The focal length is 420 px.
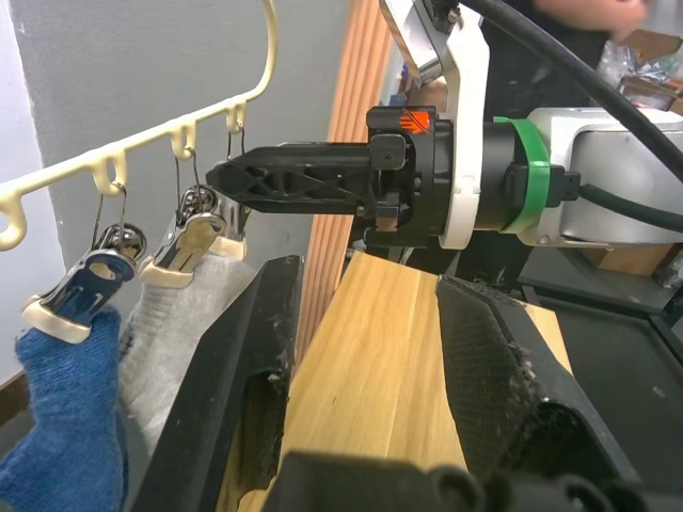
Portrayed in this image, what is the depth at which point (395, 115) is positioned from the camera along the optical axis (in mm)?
154

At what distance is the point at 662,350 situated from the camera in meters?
0.95

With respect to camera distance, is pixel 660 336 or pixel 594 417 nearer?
pixel 594 417

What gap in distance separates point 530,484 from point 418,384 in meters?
0.38

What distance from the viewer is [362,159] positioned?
6.04 inches

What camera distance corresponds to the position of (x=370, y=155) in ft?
0.49

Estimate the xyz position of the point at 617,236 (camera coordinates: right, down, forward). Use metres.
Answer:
(0.111, -0.008, 0.168)

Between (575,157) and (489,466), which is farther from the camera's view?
(575,157)

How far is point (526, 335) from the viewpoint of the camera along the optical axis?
72 mm

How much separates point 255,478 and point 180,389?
0.064 feet

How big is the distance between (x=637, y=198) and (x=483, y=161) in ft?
0.20

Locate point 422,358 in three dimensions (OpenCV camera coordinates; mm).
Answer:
(84, 108, 442)

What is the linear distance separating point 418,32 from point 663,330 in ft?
3.73

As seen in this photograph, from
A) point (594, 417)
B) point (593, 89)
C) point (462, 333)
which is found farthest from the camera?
point (593, 89)

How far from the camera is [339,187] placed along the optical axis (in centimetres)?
16.0

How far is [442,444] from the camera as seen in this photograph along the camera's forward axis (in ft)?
1.17

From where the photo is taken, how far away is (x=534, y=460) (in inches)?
2.49

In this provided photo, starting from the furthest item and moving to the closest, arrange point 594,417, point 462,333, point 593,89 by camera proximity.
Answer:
1. point 593,89
2. point 462,333
3. point 594,417

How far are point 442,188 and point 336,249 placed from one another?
1.180ft

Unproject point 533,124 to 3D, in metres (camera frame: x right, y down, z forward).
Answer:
(0.073, -0.051, 0.161)

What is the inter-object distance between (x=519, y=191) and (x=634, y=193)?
4.7cm

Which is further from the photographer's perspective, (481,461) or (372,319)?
(372,319)

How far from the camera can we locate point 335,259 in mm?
521
